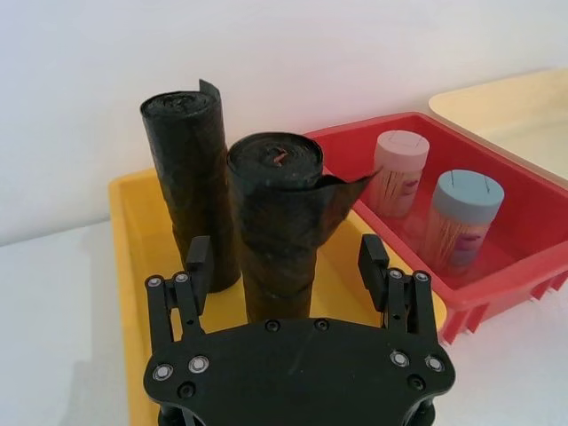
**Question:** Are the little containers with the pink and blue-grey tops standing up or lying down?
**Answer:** They are both standing upright with their lids on.

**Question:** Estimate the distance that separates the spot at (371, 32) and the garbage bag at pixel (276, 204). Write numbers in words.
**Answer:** Fourteen inches

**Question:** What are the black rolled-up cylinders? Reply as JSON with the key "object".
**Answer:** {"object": "rolls of black plastic garbage bags"}

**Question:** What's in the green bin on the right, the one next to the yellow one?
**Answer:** That bin is red; it holds two small lidded containers.

